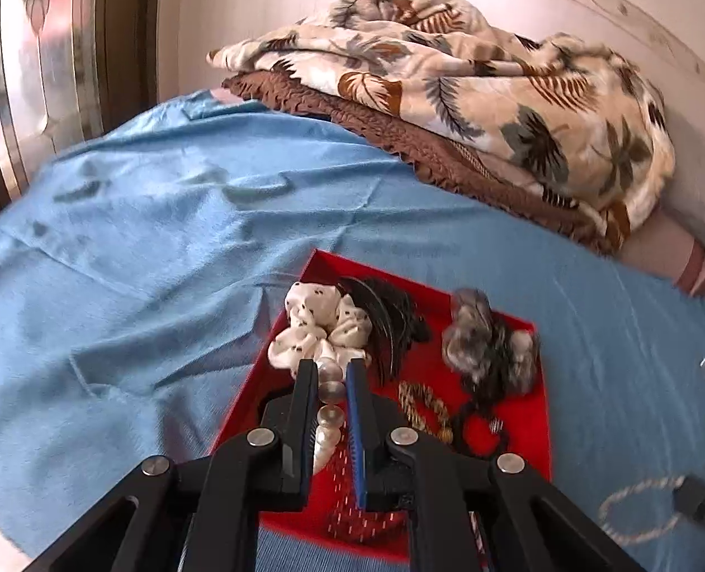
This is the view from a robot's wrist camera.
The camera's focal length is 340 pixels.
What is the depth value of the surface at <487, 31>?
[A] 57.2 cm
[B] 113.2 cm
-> A
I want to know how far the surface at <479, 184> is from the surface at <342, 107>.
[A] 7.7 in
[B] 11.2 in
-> B
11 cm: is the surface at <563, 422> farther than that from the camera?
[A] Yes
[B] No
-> A
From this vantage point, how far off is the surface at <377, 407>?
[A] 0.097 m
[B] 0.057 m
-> A
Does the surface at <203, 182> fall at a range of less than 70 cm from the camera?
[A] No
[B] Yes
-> B
